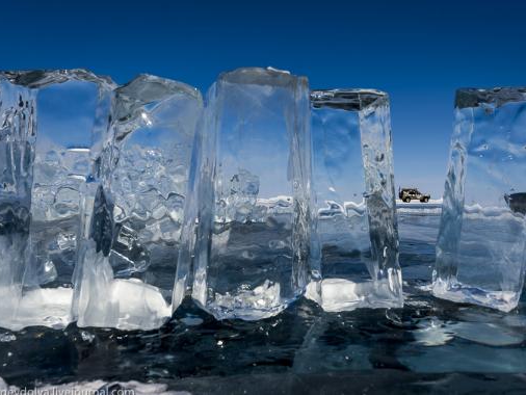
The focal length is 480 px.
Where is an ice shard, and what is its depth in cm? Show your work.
Position in the image: (141, 208)
Endpoints: (121, 326), (164, 79)
Size in the image = sqrt((164 - 121)^2 + (326 - 79)^2) = 251 px
Actual size ≈ 60.0 cm
Distance from the camera = focal length * actual size / size in the image = 480 * 60.0 / 251 = 114.7 cm
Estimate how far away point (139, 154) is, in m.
1.151
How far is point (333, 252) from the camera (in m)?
1.308
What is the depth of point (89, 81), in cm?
124.2
